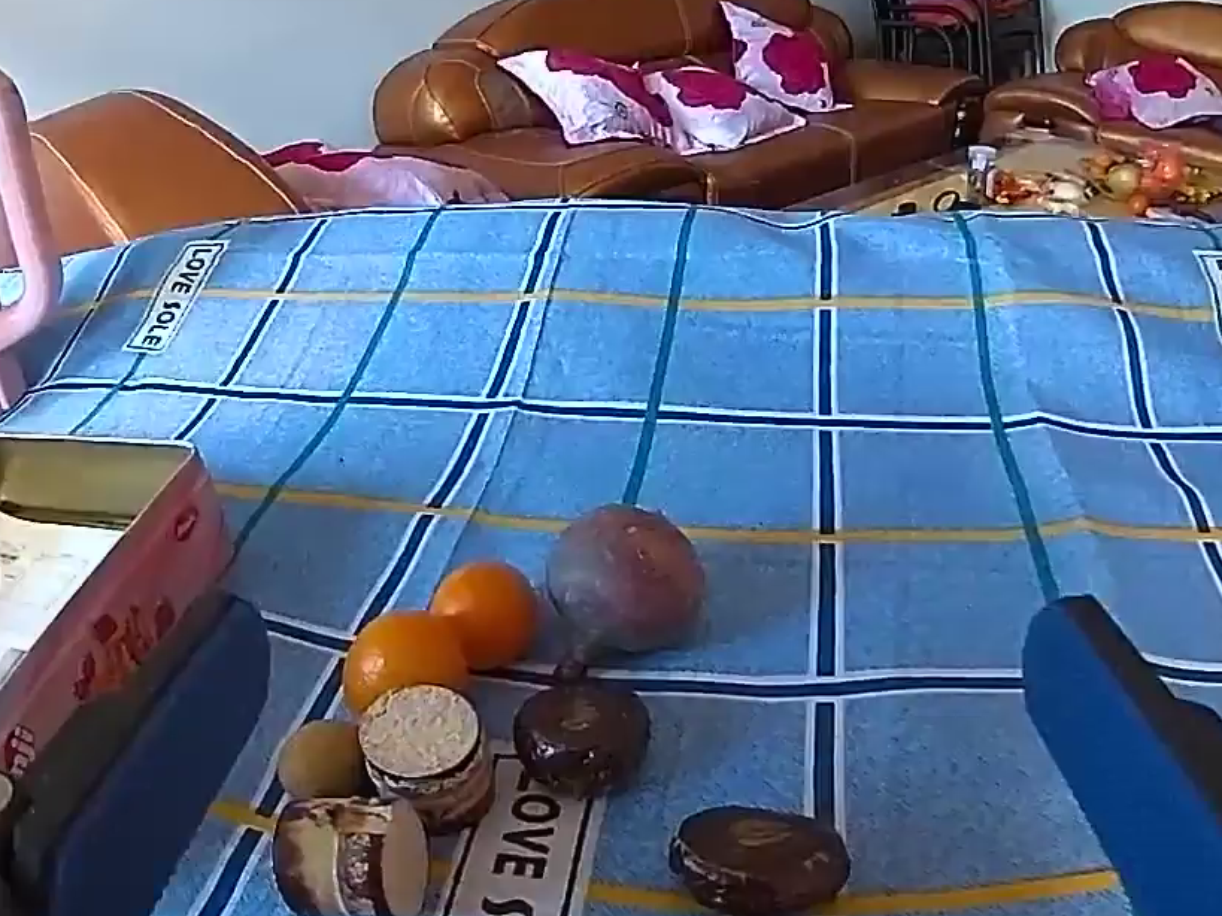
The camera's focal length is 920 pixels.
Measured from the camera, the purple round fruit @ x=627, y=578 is 0.265 metres away.
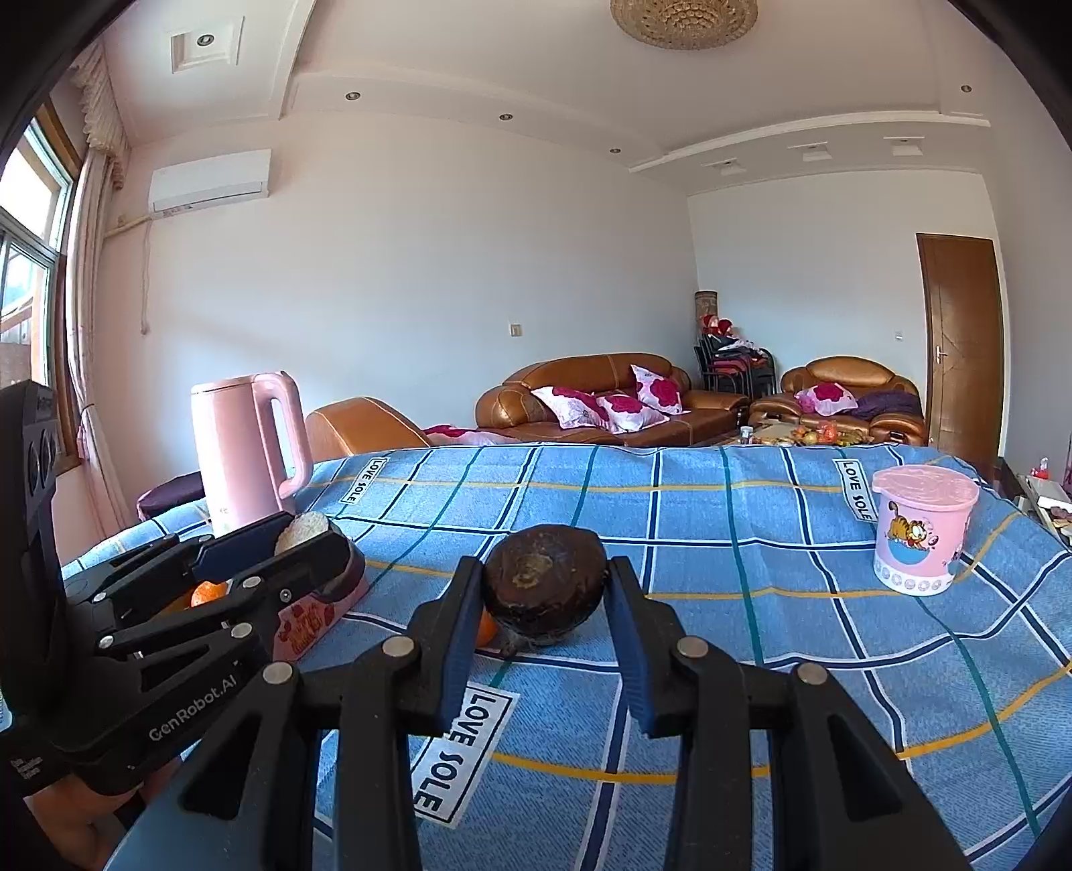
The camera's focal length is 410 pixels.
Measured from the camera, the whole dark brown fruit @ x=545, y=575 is 0.104 metres away.
